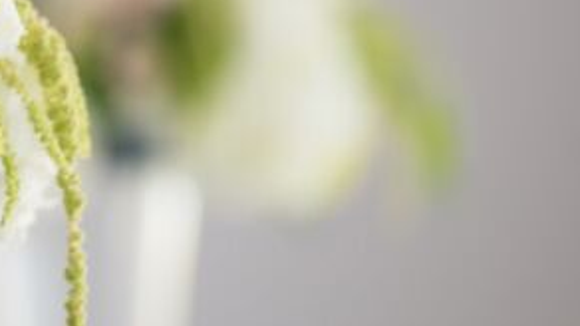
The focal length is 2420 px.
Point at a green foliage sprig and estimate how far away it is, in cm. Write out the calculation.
Location: (408, 96)
Opposite edges: (364, 4), (447, 181)
Apparent span = sqrt((447 - 364)^2 + (181 - 4)^2) = 195 px
Physical span: about 12.5 cm
Distance = focal length * physical span / apparent span = 2420 * 12.5 / 195 = 155.1 cm
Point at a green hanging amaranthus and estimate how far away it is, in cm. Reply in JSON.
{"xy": [64, 150], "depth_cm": 84.5}
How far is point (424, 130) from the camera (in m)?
1.509
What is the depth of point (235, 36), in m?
1.486
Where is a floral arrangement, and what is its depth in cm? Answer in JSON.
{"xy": [215, 2], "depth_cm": 148.8}
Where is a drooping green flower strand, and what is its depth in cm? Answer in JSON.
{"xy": [74, 225], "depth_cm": 82.6}
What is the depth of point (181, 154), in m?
1.507
